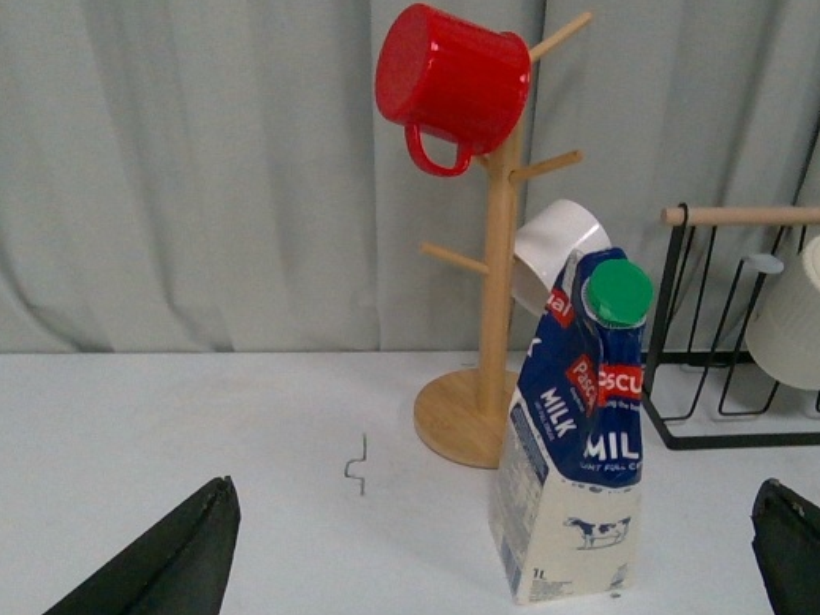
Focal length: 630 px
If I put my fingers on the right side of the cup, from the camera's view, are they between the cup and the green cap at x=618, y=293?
Yes.
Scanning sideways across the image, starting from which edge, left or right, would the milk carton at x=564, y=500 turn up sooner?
Right.
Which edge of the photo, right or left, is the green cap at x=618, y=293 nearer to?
Right.
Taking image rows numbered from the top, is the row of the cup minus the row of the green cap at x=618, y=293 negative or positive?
Negative.
